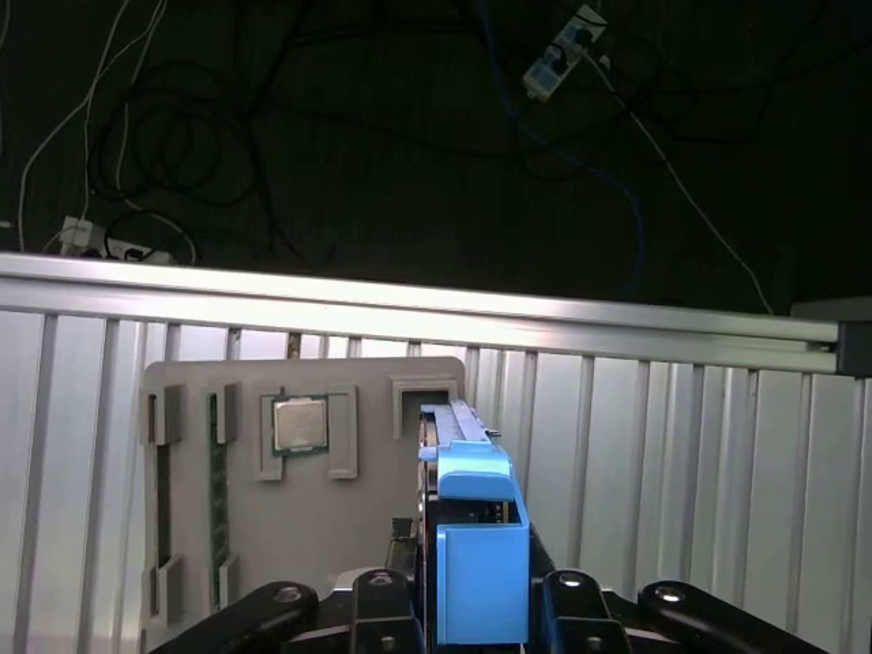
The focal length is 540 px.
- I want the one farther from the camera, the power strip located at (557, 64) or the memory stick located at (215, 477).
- The power strip, I'd say.
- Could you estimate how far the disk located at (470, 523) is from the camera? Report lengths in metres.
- It's roughly 0.131 m from the lens.
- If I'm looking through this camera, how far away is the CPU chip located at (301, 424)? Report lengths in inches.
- The camera is 13.5 in from the CPU chip located at (301, 424).
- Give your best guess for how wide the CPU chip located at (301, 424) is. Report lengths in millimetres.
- Maybe 33 mm.
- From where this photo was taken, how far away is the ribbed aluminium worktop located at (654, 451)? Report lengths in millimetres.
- Maybe 373 mm.
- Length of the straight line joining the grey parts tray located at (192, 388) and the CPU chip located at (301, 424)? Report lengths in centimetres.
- 7.4 cm
